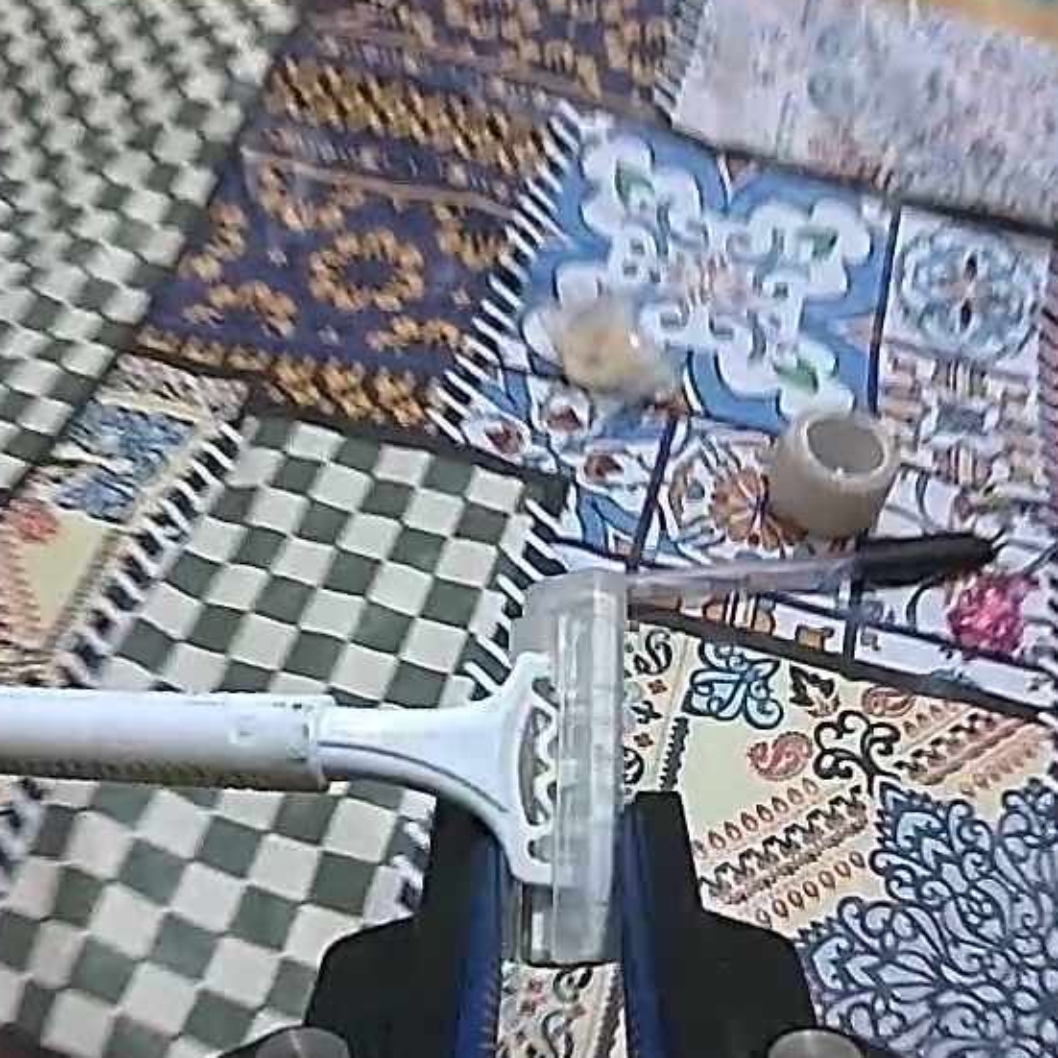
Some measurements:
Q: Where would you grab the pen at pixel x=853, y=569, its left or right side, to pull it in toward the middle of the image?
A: left
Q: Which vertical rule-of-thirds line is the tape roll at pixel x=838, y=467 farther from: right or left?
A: left
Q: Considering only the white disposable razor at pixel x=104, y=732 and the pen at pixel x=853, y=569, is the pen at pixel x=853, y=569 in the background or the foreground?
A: the background
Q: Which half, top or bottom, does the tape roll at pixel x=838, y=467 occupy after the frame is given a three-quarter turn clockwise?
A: top
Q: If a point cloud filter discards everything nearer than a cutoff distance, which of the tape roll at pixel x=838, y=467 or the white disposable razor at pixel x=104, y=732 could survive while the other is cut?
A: the tape roll
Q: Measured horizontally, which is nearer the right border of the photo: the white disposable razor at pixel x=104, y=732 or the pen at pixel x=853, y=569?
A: the pen
